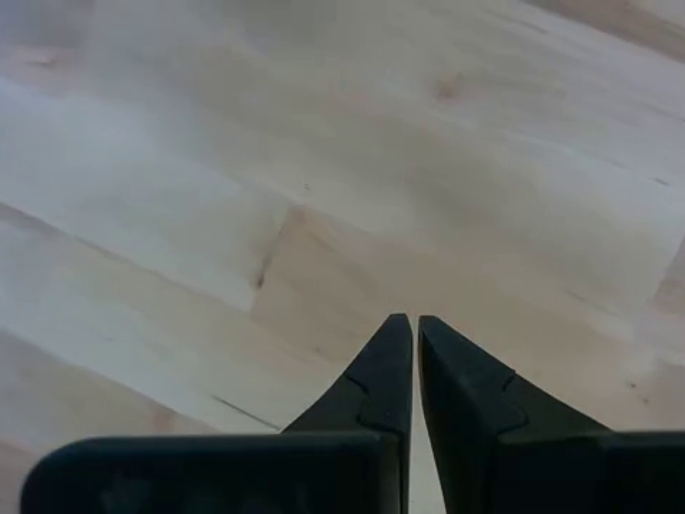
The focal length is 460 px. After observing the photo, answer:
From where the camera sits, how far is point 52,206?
7.10 inches

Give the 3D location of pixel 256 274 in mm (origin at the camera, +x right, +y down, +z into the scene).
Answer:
(-30, 6, 169)

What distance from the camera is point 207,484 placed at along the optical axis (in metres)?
0.035

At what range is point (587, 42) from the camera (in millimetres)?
139

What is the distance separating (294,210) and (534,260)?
0.274 ft

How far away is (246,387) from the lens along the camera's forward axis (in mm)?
175

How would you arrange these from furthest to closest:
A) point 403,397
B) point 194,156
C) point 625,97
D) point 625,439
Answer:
1. point 194,156
2. point 625,97
3. point 403,397
4. point 625,439

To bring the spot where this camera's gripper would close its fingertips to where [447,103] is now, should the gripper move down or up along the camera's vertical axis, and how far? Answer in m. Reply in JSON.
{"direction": "up", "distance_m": 0.069}

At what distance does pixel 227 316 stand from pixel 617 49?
0.520 ft

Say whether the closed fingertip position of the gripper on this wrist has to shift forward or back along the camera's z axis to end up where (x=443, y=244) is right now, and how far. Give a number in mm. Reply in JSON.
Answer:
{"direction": "forward", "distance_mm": 47}

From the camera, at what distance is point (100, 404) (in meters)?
0.186

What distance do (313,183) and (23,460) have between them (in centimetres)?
16.2

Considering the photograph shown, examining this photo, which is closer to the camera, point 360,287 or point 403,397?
point 403,397

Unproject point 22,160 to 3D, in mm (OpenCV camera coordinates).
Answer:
(-118, -36, 181)

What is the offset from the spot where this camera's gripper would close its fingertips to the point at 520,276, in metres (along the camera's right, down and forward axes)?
(0.040, -0.012, 0.044)

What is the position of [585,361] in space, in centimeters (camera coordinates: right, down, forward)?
(8.3, 3.6, 15.1)

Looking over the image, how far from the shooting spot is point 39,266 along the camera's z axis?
18.4 centimetres

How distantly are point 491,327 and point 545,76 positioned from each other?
84 millimetres

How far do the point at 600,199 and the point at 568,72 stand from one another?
0.042 metres

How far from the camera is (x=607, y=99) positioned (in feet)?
0.458

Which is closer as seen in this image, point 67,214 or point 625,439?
point 625,439

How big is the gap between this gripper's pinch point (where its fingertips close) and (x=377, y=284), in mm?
55

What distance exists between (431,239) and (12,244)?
0.517 ft

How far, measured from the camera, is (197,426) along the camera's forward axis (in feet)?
0.593

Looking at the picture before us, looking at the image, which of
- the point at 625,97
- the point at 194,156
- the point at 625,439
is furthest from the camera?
the point at 194,156

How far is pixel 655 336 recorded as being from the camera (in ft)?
0.477

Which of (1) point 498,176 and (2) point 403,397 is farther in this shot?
(1) point 498,176
